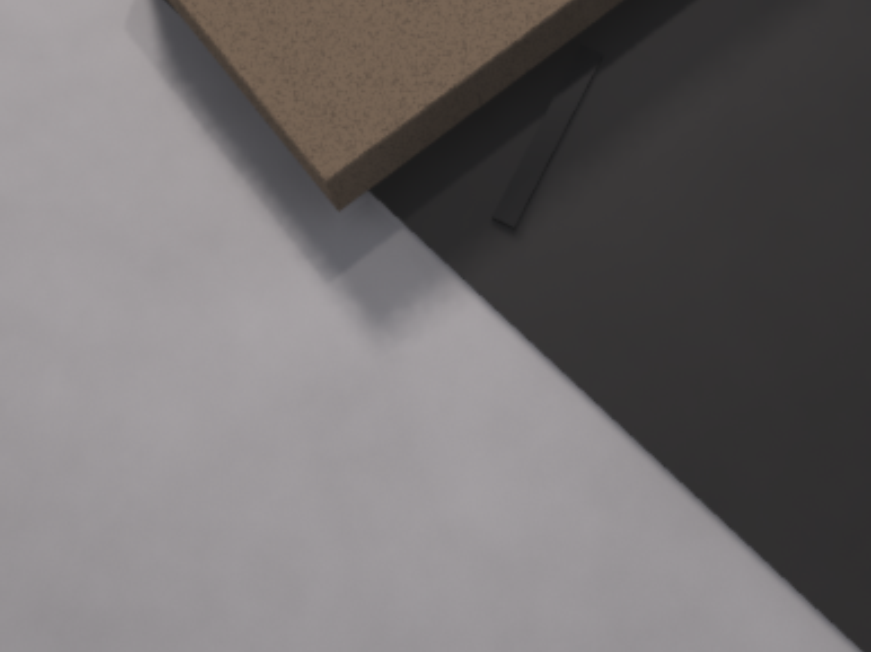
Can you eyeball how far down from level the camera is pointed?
About 76 deg
